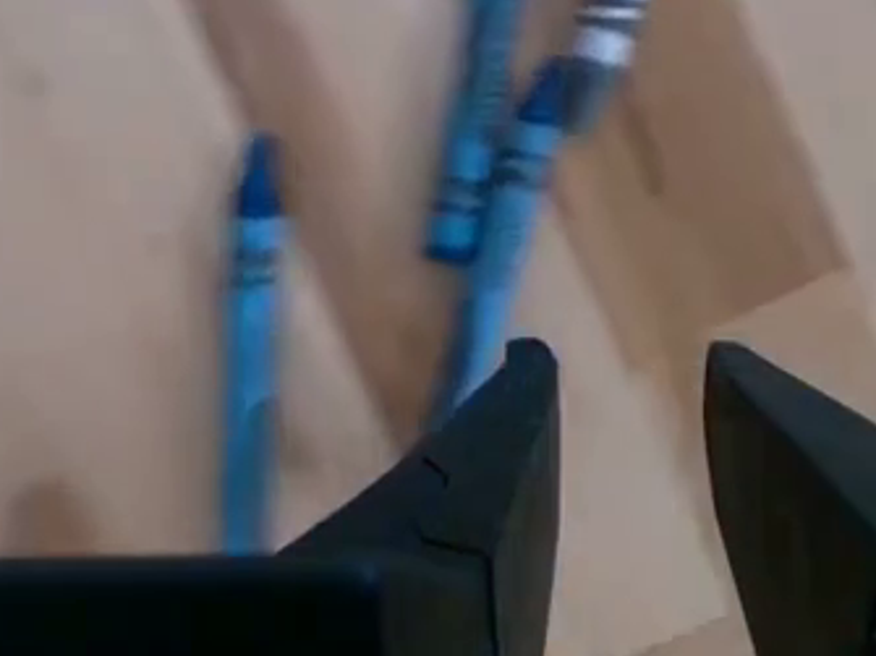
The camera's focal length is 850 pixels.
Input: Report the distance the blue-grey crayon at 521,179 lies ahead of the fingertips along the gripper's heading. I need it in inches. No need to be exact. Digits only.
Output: 2
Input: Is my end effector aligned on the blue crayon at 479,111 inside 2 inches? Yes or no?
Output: Yes.
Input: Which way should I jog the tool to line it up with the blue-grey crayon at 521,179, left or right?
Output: left
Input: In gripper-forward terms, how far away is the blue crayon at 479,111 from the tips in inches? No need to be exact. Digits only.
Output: 2
